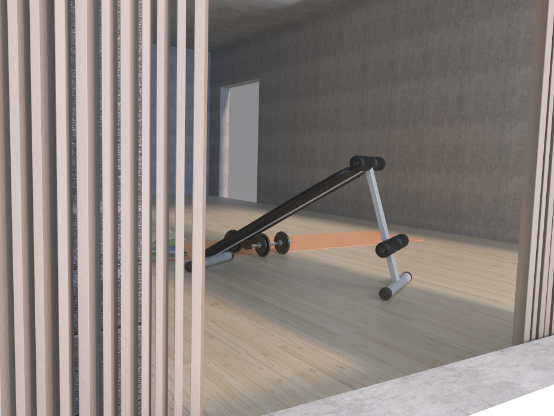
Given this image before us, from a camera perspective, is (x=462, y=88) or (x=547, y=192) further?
(x=462, y=88)

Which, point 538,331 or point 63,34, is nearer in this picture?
point 63,34

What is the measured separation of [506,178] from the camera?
500 cm

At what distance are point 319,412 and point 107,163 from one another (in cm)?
57

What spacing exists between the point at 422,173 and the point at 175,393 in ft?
17.5

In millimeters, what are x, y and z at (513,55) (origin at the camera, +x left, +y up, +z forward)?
(-2192, 1412, 4910)

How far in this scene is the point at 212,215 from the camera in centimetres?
670

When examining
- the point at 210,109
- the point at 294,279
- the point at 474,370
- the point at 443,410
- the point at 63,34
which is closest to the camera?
the point at 63,34

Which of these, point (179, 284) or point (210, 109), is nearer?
point (179, 284)

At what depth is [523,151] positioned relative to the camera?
15.9 feet

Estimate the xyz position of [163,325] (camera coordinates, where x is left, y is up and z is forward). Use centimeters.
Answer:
(18, -19, 85)

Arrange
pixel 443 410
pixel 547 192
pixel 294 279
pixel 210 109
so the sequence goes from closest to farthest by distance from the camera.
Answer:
1. pixel 443 410
2. pixel 547 192
3. pixel 294 279
4. pixel 210 109

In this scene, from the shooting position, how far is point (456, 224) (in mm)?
5489

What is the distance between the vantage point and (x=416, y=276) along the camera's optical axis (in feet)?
11.1

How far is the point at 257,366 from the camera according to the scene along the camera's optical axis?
72.0 inches

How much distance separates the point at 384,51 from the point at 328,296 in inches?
171

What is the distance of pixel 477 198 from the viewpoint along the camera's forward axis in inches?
208

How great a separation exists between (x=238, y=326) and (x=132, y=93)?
1.62 m

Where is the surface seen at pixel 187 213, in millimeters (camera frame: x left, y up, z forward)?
(1152, -74, 6837)

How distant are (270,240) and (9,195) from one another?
13.1 ft

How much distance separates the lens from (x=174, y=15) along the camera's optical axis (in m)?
7.73

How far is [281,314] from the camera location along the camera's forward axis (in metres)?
2.46

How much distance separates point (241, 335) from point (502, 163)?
3.79 metres
